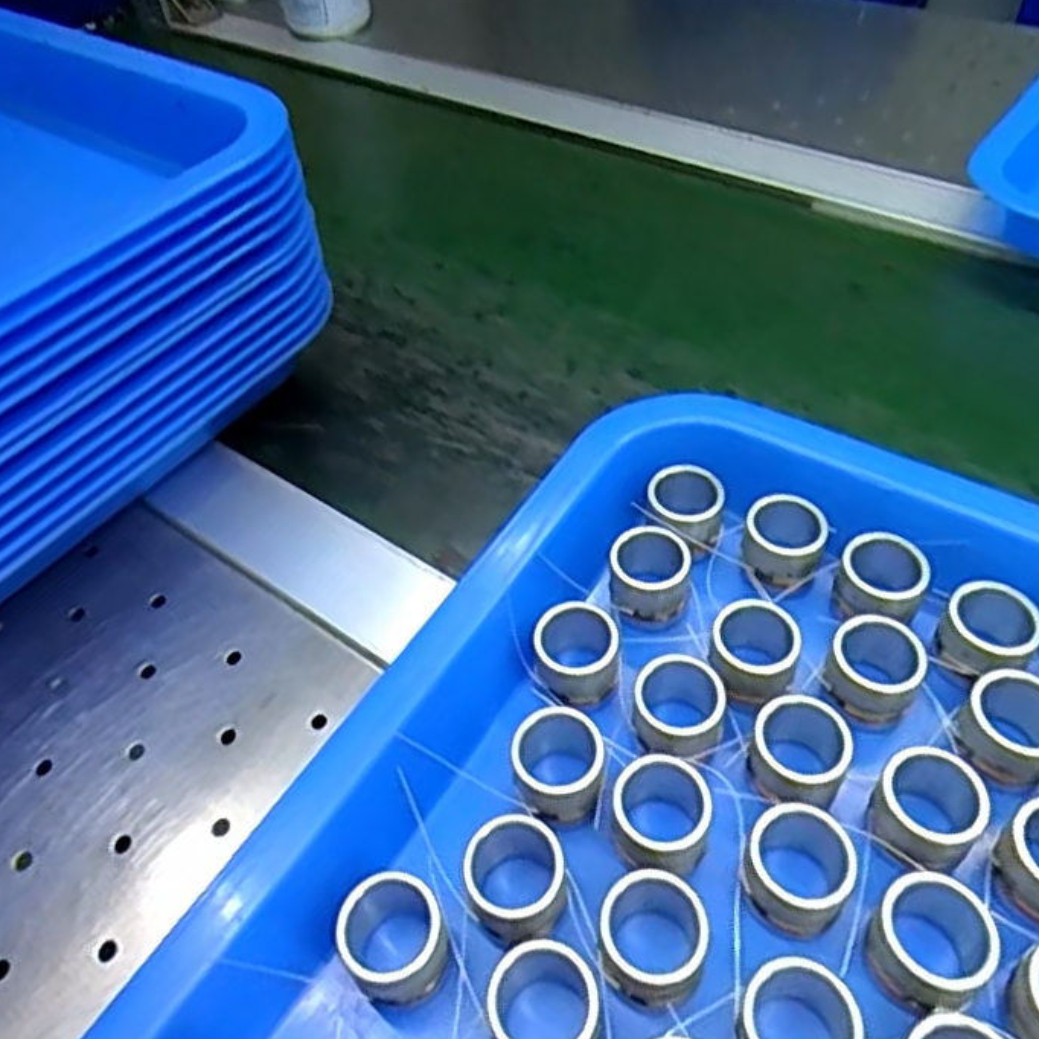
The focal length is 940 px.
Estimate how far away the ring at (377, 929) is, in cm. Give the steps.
Edge pixels: (393, 871), (394, 1007)
Physical size ≈ 3.3 cm
Apparent size = √((394 − 393)² + (1007 − 871)²) = 136 px
Depth = focal length × physical size / apparent size = 940 × 3.3 / 136 = 22.8 cm
